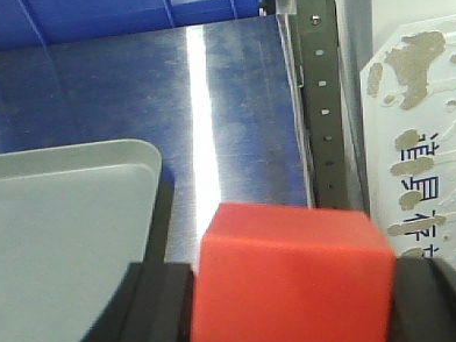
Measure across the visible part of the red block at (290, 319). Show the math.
Real size ~ 3.2 cm
Edges: (193, 311), (386, 327)
Apparent size = sqrt((386 - 193)**2 + (327 - 311)**2) = 194 px
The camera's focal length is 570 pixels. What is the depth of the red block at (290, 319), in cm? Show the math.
Distance = focal length * real size / apparent size = 570 * 3.2 / 194 = 9.4 cm
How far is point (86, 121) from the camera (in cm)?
47.2
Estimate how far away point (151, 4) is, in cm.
59.3
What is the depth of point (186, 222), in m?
0.374
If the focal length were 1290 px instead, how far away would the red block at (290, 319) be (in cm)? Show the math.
Distance = focal length * real size / apparent size = 1290 * 3.2 / 194 = 21.3 cm
